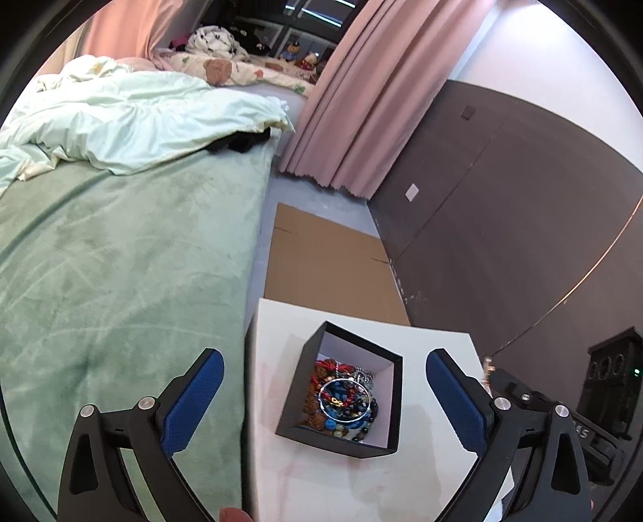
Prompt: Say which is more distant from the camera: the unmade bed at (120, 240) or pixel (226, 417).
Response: unmade bed at (120, 240)

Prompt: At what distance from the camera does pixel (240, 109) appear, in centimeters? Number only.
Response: 53.4

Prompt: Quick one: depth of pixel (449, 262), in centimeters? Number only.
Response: 98.2

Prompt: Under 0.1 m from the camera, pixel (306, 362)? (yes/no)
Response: no

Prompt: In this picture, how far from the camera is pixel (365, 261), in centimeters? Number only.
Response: 128.9

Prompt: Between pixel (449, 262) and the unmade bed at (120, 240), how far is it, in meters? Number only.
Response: 1.104

